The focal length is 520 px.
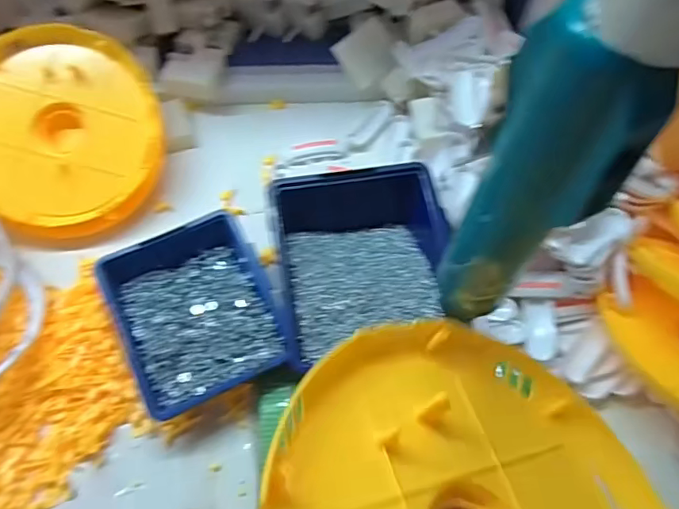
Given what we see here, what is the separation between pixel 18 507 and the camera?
37.1 cm

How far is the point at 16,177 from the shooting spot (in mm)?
471

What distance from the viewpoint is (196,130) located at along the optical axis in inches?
21.78

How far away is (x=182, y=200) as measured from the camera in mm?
526

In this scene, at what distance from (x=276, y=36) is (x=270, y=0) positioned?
4.1 cm

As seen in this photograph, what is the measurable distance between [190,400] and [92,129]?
282 mm

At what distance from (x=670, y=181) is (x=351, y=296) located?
298 mm

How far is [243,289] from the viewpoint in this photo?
437 millimetres

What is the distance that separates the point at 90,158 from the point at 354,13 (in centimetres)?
33.3

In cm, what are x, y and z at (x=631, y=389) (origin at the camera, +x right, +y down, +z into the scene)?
(23.2, 10.8, 42.9)

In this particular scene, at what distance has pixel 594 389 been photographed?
0.435m

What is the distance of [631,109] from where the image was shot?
13.6 centimetres

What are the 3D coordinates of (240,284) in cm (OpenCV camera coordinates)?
(-8.4, 2.5, 44.0)

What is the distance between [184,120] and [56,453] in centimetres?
34.0

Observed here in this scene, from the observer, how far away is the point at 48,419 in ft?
1.332

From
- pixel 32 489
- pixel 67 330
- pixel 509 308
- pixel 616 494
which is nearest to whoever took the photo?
pixel 616 494

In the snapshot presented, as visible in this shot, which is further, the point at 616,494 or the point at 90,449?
the point at 90,449

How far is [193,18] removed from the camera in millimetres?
576

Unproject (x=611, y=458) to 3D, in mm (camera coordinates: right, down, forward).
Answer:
(129, 97, 255)

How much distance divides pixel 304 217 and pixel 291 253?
73 mm

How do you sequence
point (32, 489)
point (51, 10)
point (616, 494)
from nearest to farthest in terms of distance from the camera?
1. point (616, 494)
2. point (32, 489)
3. point (51, 10)

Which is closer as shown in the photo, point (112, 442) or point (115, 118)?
point (112, 442)

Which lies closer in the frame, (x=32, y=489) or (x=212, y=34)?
(x=32, y=489)
